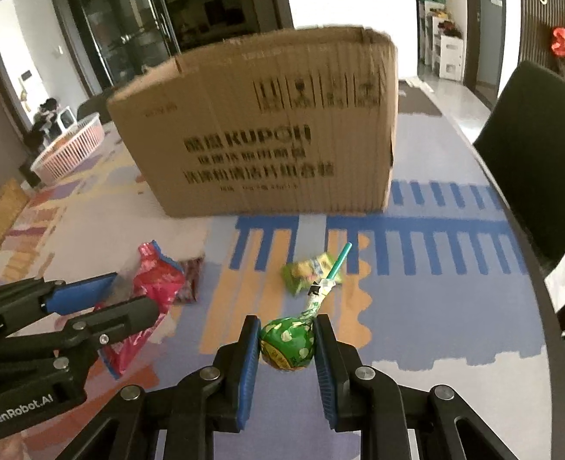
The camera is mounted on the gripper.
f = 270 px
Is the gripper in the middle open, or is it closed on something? It is closed on a green lollipop-like item.
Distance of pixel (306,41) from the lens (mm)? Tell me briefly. The camera sees pixel (306,41) at a depth of 238 millimeters.
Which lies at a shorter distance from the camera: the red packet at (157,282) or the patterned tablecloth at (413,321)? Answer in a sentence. Looking at the red packet at (157,282) and the patterned tablecloth at (413,321), what sits nearer the lens is the red packet.
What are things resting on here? A table with a colorful patterned cover
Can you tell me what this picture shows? Two black robot grippers hold small, brightly wrapped items over a patterned table, with a large cardboard box behind them and other small packets lying on the table.
